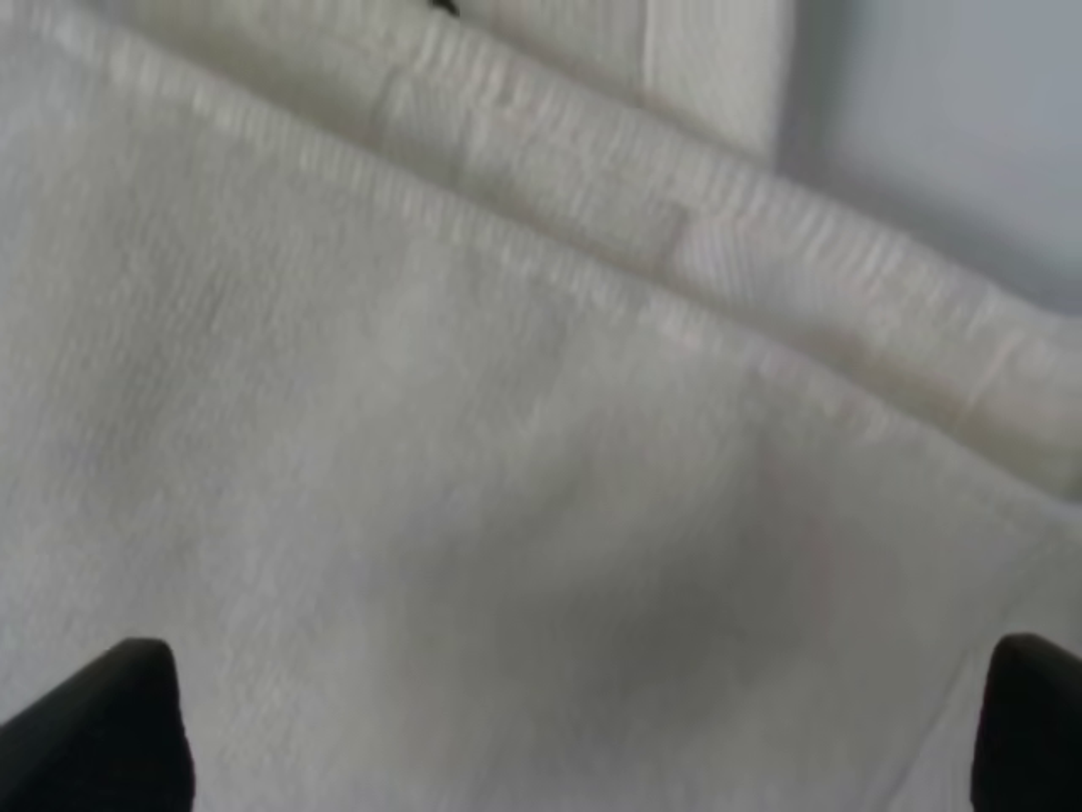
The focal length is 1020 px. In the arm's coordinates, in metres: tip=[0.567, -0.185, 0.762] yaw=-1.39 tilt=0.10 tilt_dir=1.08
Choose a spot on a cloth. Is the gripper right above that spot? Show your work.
Cloth: at (482, 523)
Going straight down, the gripper lands at: (585, 546)
Gap right in the image ≈ -0.016 m
Gap up in the image ≈ 0.004 m
Image right, in the arm's axes = (cos(yaw), sin(yaw)) = (cos(-1.39), sin(-1.39)) = (0.180, -0.984)
Image up, in the arm's axes = (-sin(yaw), cos(yaw)) = (0.984, 0.180)
Move = gap right · image right + gap up · image up = -0.016 · (0.180, -0.984) + 0.004 · (0.984, 0.180) = (0.001, 0.016) m
New position = tip + move = (0.567, -0.185) + (0.001, 0.016) = (0.568, -0.169) m
Length of the move = √(0.001² + 0.016²) = 0.016 m
Lined up (within 0.02 m)? 0.016 < 0.02, so yes
